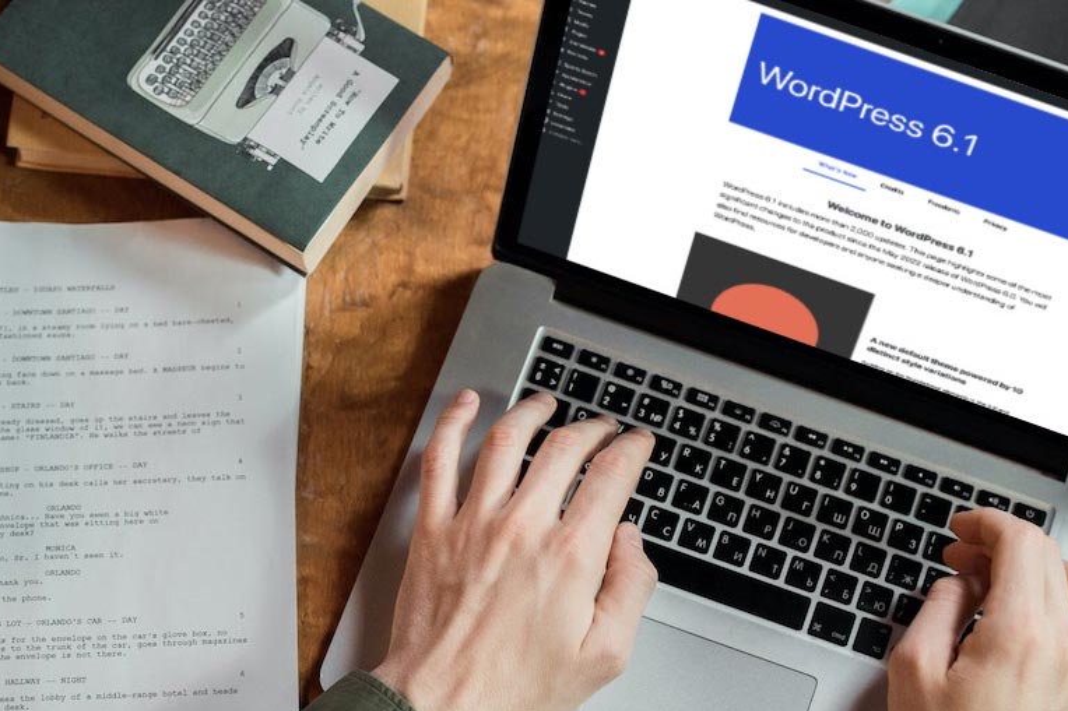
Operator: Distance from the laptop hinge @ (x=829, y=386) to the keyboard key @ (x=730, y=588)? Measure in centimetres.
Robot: 11 cm or so.
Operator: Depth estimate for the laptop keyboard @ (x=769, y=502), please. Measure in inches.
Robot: 34 in from the camera.
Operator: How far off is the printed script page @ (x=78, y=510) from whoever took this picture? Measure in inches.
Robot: Approximately 34 in.
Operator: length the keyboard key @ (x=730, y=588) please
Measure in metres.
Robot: close to 0.08 m
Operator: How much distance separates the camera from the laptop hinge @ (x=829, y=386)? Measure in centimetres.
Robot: Estimated at 87 cm.
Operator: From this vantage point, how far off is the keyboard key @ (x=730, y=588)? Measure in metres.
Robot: It's roughly 0.85 m from the lens.
